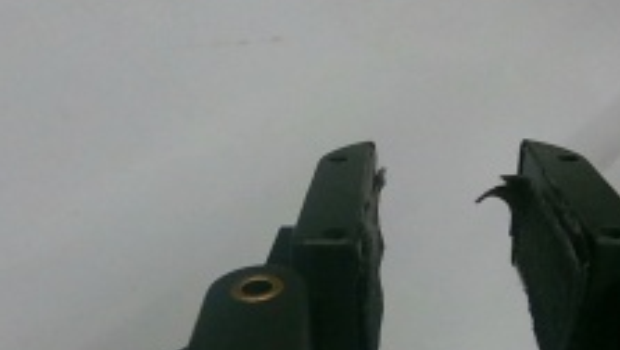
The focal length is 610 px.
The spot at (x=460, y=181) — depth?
Around 23.5cm

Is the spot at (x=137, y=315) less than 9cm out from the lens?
No

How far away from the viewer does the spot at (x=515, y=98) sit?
Around 26.2cm

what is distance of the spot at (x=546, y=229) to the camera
Around 8.9cm

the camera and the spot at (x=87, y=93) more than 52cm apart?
No

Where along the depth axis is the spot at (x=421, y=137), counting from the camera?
Around 24.6cm

